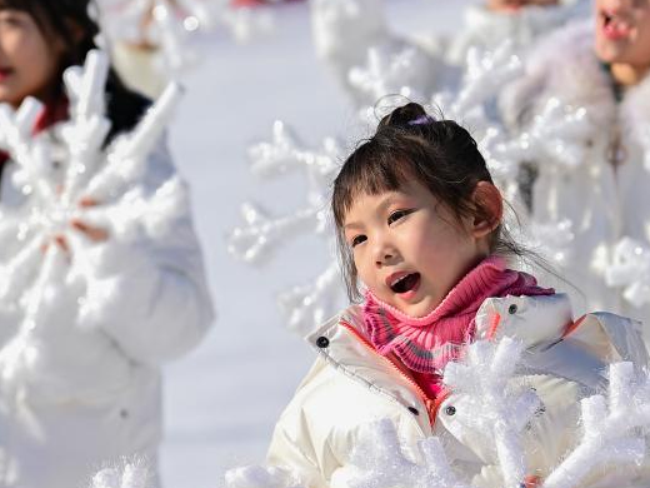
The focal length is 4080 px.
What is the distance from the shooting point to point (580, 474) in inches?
168

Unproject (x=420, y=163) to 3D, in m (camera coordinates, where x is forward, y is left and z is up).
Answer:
(4.81, -0.11, 0.09)

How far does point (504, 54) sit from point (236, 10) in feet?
10.0

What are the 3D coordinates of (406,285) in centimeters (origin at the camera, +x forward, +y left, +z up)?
(480, -10, -5)

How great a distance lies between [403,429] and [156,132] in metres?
1.84

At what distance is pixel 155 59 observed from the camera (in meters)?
9.75

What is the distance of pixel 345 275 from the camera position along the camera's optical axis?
5422 millimetres

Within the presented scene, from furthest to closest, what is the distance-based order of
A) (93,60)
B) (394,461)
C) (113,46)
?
1. (113,46)
2. (93,60)
3. (394,461)

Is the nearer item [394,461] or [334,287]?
[394,461]

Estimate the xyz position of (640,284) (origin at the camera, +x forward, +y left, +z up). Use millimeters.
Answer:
(6287, -487, -63)

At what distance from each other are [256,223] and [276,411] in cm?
740

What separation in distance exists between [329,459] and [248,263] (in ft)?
6.99

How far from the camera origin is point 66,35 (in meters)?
7.34

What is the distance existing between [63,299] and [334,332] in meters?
1.71

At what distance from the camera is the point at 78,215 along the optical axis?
21.0 ft

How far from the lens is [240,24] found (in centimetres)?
994

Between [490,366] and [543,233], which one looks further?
[543,233]

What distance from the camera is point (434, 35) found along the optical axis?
28.4ft

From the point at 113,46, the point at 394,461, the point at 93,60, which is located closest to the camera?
the point at 394,461

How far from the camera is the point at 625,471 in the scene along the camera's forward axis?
4.55 m

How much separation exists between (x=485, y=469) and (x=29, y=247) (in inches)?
76.8

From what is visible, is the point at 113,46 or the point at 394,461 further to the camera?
the point at 113,46

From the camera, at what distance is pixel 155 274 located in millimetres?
6527
